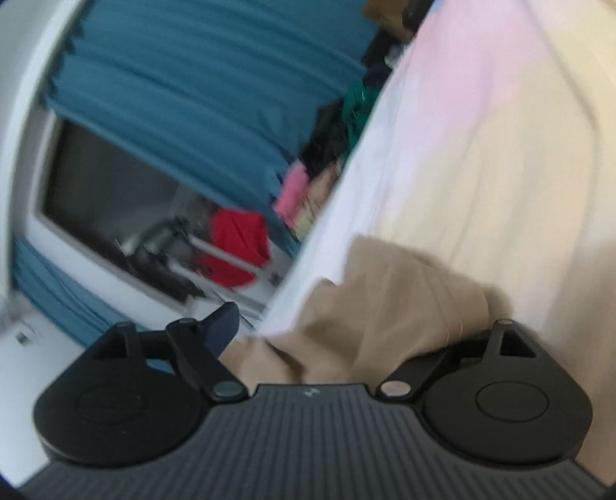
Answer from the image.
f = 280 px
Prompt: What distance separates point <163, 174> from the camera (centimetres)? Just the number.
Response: 145.8

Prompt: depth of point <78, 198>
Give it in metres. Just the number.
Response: 1.432

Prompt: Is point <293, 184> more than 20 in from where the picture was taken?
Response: yep

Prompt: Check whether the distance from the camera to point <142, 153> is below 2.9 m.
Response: yep

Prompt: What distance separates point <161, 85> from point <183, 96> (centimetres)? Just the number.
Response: 15.9

